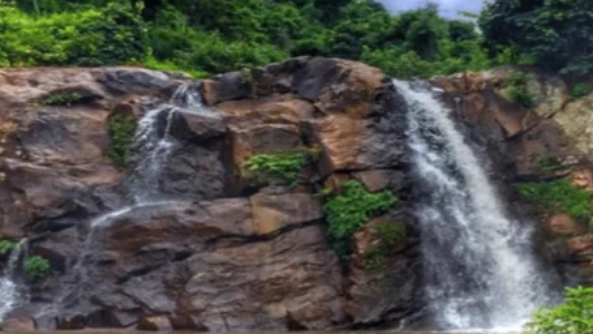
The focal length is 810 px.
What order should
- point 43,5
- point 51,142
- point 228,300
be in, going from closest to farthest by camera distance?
point 228,300, point 51,142, point 43,5

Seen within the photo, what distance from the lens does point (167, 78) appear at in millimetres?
21515

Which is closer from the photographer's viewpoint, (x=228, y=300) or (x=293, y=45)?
(x=228, y=300)

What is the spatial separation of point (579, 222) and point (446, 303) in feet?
11.4

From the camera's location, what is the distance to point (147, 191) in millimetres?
18751

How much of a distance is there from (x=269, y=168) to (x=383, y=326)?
440 cm

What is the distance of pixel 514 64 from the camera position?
20420 mm

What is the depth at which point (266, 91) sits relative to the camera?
20.4 meters

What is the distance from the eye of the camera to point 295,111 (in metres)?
19.2

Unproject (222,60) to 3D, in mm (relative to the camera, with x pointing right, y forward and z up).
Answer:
(-2678, 29916, 3861)

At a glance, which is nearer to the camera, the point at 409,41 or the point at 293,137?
the point at 293,137

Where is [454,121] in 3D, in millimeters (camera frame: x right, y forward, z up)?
(3924, 19975, 1121)

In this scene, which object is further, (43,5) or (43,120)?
(43,5)

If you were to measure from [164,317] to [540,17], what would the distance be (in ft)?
37.3

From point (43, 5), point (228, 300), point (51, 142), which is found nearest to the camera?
point (228, 300)

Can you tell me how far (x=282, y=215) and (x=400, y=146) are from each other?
348cm

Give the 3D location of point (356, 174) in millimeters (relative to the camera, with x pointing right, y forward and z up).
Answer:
(1305, 17577, -156)

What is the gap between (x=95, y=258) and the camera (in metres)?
16.9

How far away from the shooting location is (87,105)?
20.2 metres

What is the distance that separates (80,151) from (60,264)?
303cm

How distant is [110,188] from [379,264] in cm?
641

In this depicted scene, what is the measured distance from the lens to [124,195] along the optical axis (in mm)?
18571

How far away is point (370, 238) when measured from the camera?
1641 centimetres
